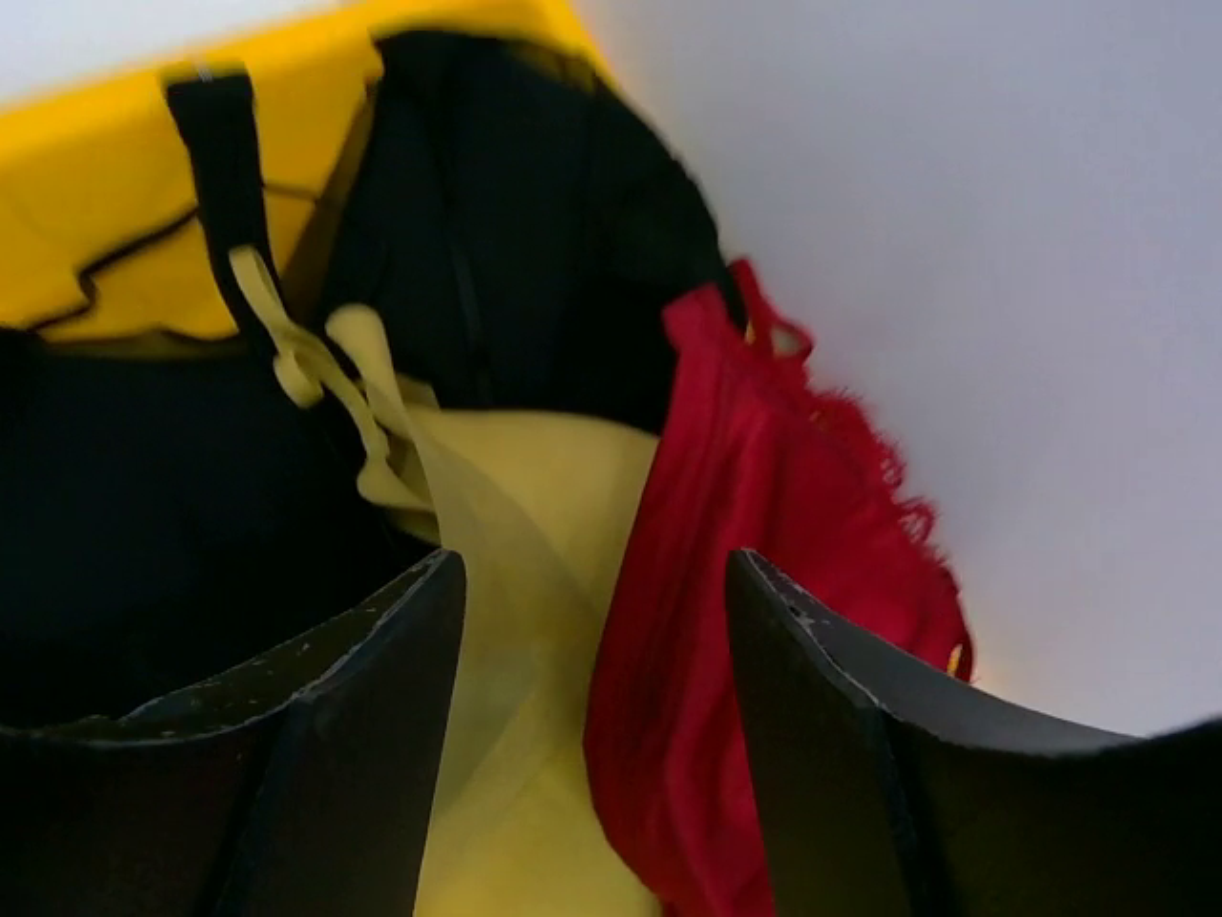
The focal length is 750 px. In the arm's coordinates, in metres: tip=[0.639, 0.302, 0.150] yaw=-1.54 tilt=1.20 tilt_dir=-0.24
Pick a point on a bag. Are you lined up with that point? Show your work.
Bag: pixel (774, 467)
Where the gripper would land, going straight down: (499, 580)
Error right in the image ≈ 0.056 m
Error up in the image ≈ 0.028 m
Image right, in the arm's axes = (cos(yaw), sin(yaw)) = (cos(-1.54), sin(-1.54)) = (0.031, -1.000)
Image up, in the arm's axes = (-sin(yaw), cos(yaw)) = (1.000, 0.031)
Move = error right × image right + error up × image up = 0.056 × (0.031, -1.000) + 0.028 × (1.000, 0.031) = (0.030, -0.055) m
Goal = tip + move = (0.639, 0.302) + (0.030, -0.055) = (0.669, 0.247) m
Distance to move = √(0.030² + (-0.055)²) = 0.063 m
Lined up (within 0.02 m)? 0.063 ≥ 0.02, so no
